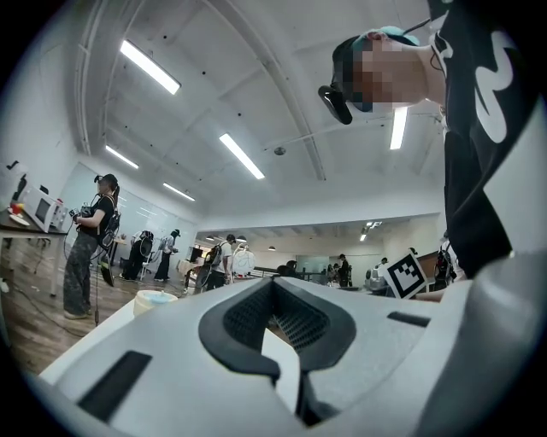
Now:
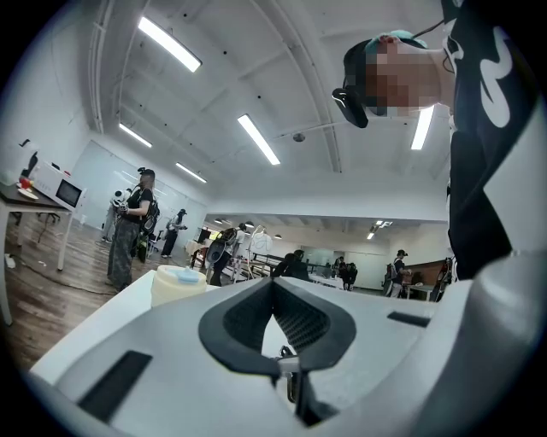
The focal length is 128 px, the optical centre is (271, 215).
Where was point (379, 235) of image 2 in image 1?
[372, 235]
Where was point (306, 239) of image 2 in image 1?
[300, 248]
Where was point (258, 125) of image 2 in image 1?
[239, 142]
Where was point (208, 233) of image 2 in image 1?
[201, 251]
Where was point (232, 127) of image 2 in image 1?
[216, 145]
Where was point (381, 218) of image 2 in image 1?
[371, 220]
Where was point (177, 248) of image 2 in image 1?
[171, 269]
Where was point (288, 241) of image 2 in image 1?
[282, 251]
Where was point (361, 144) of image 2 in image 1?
[341, 151]
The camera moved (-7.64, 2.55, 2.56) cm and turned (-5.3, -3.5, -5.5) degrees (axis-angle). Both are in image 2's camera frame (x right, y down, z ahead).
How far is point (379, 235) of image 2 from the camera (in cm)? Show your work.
In image 1: (372, 235)
Lens distortion: too large to triangulate
Depth by eye ≈ 431.3 cm
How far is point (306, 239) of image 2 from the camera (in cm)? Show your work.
In image 1: (300, 248)
Lens distortion: small
With the camera's turn undone = (300, 248) rotated by (5.3, 3.5, 5.5) degrees = (305, 239)
Shift in x = 305 - 306 = -1 px, too small to triangulate
Depth by eye ≈ 514.1 cm
